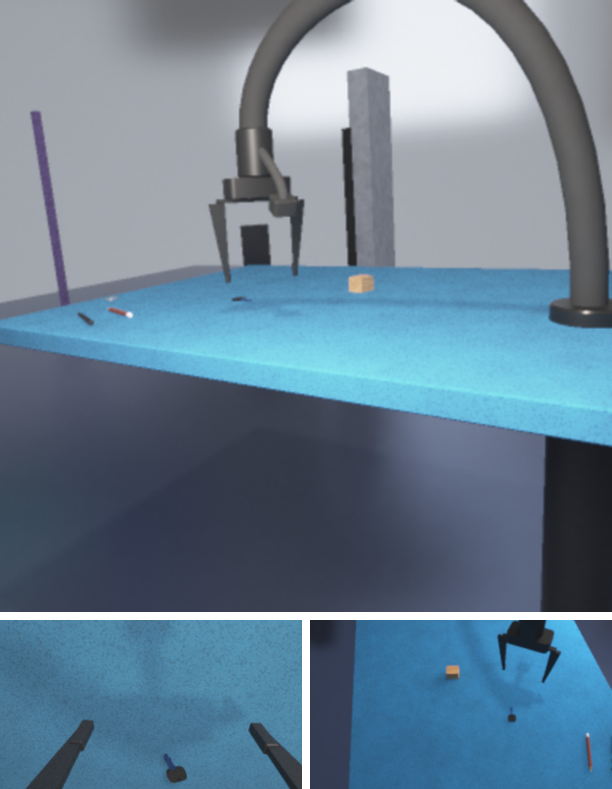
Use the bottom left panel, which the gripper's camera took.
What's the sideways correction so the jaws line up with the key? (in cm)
0.9 centimeters to the right
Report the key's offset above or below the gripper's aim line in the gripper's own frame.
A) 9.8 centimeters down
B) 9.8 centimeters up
A) 9.8 centimeters down
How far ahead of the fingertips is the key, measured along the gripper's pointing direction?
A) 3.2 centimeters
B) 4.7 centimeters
B) 4.7 centimeters
